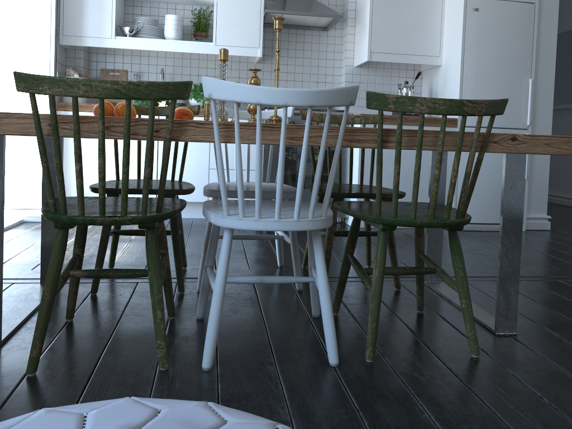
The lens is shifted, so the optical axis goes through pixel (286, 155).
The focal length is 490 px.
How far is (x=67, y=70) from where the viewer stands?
150 inches

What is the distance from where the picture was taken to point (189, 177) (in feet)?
12.7

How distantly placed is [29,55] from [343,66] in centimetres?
1058

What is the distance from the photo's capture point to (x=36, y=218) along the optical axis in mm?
3555

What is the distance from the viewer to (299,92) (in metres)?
1.33

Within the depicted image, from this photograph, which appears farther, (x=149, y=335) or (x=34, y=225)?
(x=34, y=225)

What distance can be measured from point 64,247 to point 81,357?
34cm

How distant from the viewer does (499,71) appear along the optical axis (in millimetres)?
3830

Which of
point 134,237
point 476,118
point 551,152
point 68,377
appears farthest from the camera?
point 476,118

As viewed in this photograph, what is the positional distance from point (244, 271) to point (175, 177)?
1.60m

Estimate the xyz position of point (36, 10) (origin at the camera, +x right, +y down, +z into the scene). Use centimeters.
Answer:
(-633, -370, 1249)

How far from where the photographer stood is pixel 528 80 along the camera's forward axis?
3.89m

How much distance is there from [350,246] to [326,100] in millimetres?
695

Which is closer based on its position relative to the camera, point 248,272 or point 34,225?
point 248,272

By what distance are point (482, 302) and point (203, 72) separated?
306cm

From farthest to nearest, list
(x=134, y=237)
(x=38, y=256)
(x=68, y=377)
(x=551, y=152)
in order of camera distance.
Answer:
(x=134, y=237), (x=38, y=256), (x=551, y=152), (x=68, y=377)

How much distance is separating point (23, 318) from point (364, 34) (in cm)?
328

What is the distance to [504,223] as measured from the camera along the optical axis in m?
1.75

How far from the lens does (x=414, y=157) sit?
379 cm

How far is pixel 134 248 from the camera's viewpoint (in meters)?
2.87

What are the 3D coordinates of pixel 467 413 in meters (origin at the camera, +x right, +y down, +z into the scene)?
(0.46, 0.65, 1.24)

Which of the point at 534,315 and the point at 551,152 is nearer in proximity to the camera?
the point at 551,152

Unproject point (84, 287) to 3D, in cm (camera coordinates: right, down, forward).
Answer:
(-86, 57, 211)
